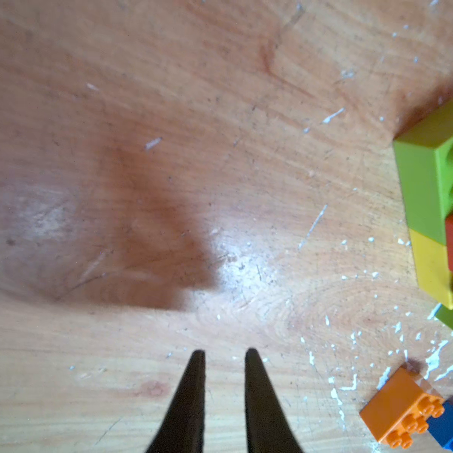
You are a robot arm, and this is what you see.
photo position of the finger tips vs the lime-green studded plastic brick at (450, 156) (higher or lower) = lower
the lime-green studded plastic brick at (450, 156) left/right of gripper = right
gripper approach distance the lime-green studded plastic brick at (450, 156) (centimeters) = 3.3
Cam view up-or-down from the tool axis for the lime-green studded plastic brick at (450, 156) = up
